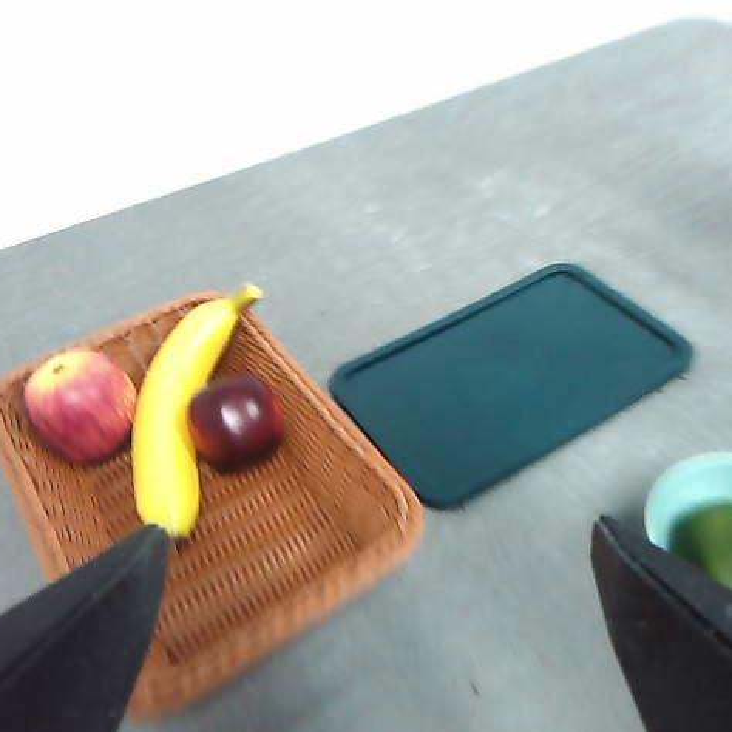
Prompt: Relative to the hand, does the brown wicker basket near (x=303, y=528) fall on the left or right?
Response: left

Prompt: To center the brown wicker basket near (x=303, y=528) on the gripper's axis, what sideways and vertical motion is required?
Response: left 53 mm, then down 191 mm

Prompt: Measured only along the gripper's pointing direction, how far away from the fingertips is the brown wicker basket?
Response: 295 mm

